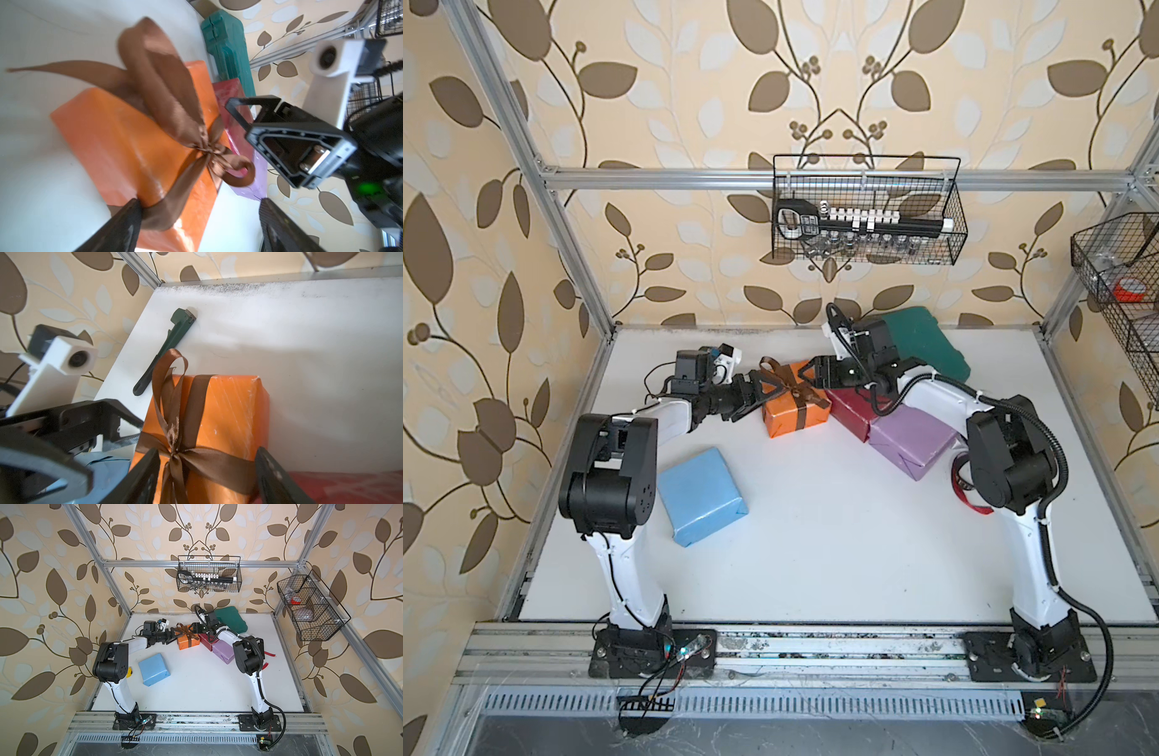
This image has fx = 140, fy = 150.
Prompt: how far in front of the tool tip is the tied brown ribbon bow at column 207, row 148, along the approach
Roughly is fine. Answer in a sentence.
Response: To be level with the tied brown ribbon bow at column 207, row 148, the gripper must still advance 58 mm.

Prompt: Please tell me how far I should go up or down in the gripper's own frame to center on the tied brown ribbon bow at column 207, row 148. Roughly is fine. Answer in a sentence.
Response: Viewed through the wrist-mounted camera, the tied brown ribbon bow at column 207, row 148 is displaced vertically from the gripper's boresight by 3 mm up.

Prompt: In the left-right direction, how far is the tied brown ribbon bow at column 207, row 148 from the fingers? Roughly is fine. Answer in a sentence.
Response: I need to move sideways to line up with the tied brown ribbon bow at column 207, row 148, and the move is 7 mm right.

